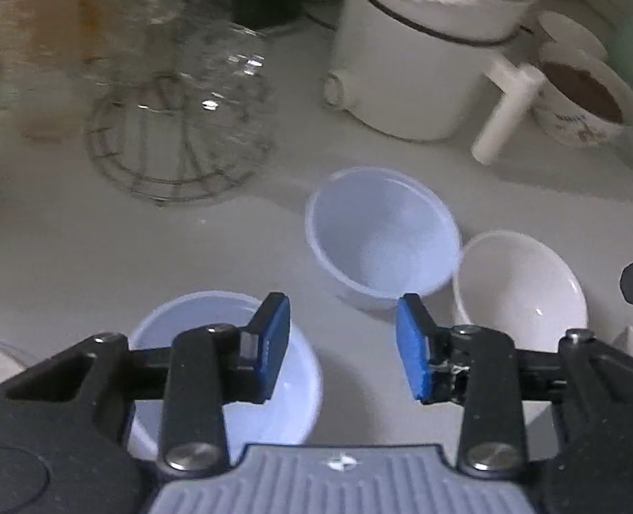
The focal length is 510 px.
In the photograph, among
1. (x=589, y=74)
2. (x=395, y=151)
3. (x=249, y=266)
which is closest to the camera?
(x=249, y=266)

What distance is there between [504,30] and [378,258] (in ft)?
0.757

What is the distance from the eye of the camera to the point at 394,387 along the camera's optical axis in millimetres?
362

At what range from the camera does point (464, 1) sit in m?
0.354

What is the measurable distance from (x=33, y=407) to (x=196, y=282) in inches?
12.24

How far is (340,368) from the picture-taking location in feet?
1.189

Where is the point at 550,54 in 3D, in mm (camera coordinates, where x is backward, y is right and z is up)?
(-561, 295, 250)

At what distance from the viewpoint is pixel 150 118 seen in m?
0.451

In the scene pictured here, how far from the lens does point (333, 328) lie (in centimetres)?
38.0

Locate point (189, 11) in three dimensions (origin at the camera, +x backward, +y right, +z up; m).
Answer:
(-0.370, -0.105, 0.194)

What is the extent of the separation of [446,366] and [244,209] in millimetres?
338

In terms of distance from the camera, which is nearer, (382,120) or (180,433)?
(180,433)

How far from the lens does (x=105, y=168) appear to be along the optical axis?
0.412 metres

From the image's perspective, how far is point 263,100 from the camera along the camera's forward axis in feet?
1.213

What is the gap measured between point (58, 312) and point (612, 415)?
35.7cm

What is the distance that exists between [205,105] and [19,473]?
342 mm

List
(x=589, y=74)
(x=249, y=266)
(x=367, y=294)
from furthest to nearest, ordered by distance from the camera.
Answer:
(x=589, y=74), (x=249, y=266), (x=367, y=294)

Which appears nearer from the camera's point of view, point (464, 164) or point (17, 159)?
point (17, 159)

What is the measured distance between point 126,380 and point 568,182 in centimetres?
55.2

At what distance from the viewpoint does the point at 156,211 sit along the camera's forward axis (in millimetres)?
403

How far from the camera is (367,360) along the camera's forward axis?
370mm

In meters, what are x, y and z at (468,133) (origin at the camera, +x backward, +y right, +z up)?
(-0.536, 0.168, 0.134)

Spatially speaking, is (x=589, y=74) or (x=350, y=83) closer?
(x=350, y=83)
